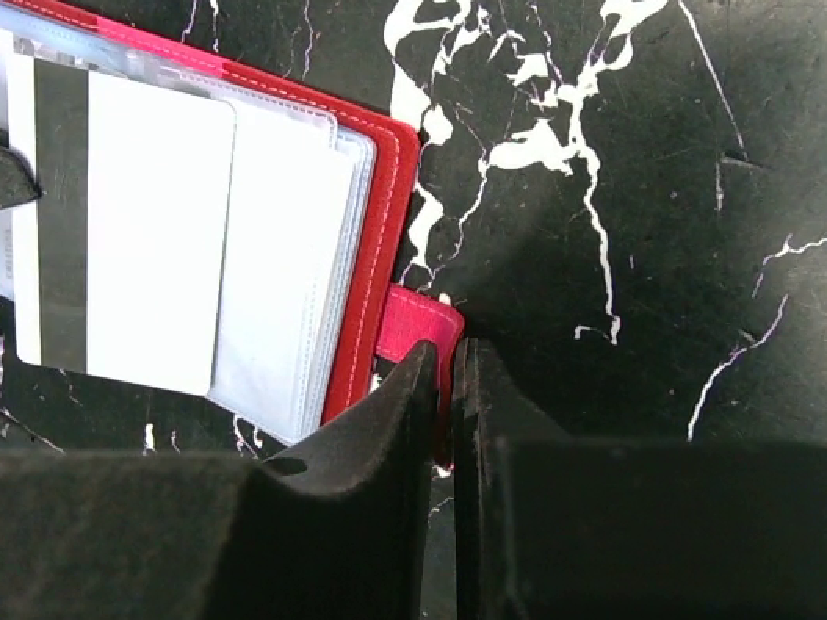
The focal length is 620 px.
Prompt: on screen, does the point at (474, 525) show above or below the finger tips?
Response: In the 2D image, the point at (474, 525) is below the finger tips.

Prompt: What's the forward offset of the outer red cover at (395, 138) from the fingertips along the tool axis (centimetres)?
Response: Around 3.5 cm forward.

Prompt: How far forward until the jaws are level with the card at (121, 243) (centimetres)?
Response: 3.3 cm in the pointing direction.

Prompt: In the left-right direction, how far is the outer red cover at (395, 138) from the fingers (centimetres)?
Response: 1.1 cm to the left.

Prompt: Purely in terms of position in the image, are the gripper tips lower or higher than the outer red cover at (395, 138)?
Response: In the image, the gripper tips appear lower than the outer red cover at (395, 138).

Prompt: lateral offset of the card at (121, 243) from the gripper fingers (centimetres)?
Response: It's 9.0 cm to the left.

